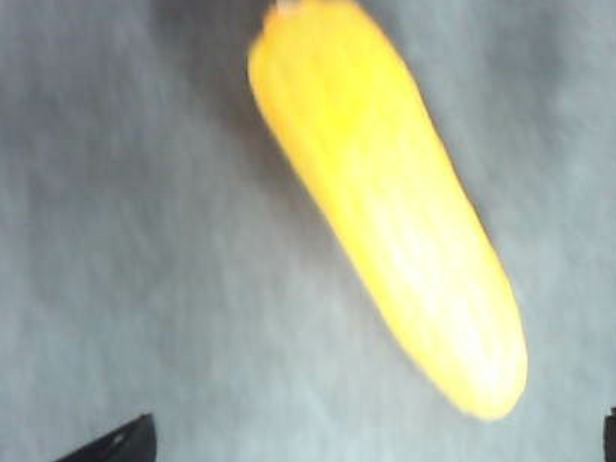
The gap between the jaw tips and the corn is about 0.076 meters.
